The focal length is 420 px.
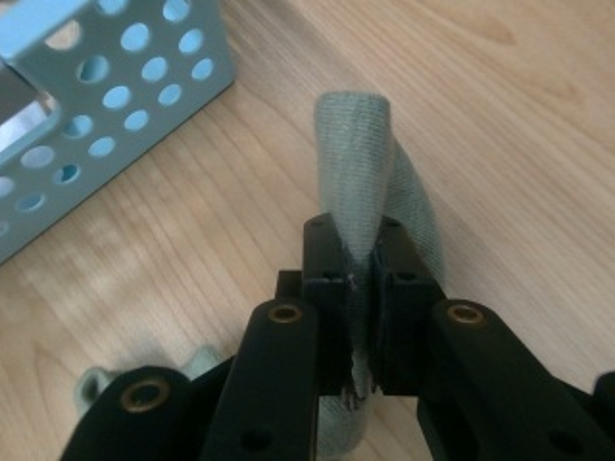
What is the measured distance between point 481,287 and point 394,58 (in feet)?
0.329

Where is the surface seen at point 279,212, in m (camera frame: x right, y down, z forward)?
(-0.011, -0.007, 0.160)

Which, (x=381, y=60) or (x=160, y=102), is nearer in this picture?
(x=160, y=102)

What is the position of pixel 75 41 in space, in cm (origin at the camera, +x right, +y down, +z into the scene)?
(-5.8, -4.8, 10.4)

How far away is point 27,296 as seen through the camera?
154 millimetres

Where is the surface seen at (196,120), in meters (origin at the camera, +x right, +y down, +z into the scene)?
(-0.045, -0.045, 0.171)

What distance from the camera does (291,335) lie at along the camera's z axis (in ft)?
0.217

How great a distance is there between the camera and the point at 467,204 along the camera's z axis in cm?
15.9

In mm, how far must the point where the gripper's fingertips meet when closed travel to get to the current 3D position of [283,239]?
49

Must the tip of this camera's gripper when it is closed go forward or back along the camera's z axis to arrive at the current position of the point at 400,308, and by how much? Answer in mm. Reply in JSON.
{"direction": "back", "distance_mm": 36}

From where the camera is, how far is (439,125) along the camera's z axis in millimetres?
168

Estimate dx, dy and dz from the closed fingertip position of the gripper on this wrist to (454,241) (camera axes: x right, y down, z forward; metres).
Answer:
(0.046, -0.002, 0.044)

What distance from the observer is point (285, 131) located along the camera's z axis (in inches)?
6.64

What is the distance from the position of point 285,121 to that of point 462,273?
0.297 ft

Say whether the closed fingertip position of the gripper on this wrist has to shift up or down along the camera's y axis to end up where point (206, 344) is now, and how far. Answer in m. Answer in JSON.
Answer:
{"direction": "down", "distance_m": 0.034}

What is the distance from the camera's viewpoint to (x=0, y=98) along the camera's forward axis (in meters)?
0.090

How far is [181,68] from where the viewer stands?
142 mm

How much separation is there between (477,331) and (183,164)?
0.133 metres

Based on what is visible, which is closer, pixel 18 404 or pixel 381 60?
pixel 18 404

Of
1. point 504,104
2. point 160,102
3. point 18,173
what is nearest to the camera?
point 18,173

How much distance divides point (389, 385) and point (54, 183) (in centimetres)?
12.8

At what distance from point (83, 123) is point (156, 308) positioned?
0.067 meters

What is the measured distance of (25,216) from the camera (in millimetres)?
144

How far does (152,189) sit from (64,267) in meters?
0.044

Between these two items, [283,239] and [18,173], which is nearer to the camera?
[18,173]

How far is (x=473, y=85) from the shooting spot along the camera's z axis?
0.565 feet

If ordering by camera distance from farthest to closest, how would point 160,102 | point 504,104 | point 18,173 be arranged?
point 504,104, point 160,102, point 18,173
